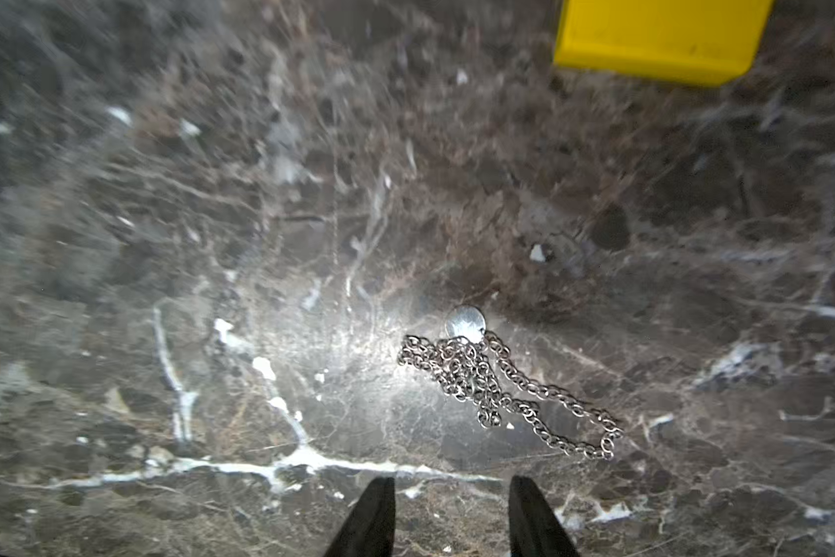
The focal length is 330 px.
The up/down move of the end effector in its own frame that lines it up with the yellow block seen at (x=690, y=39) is 0.109 m up.
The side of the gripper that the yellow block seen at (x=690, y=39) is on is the right.
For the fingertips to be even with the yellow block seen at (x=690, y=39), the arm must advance 0.063 m.
